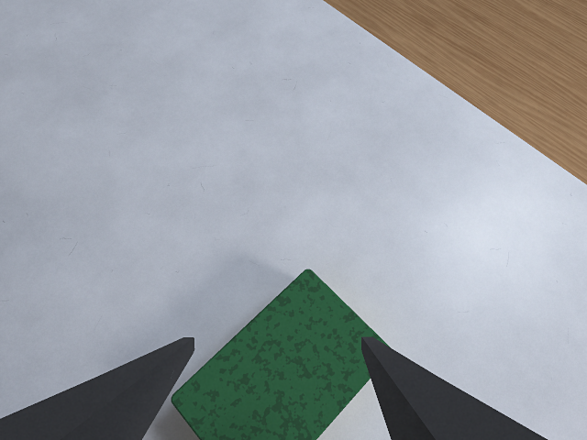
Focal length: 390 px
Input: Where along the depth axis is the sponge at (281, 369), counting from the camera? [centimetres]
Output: 21.4 centimetres or so.
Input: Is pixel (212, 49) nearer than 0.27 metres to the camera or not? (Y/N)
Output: N
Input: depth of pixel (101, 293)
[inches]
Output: Somewhere near 10.5 inches.
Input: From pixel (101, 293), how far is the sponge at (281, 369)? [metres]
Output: About 0.140 metres.
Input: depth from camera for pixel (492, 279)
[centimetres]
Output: 27.5 centimetres, roughly.
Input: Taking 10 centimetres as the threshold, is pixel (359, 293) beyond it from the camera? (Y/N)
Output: Y
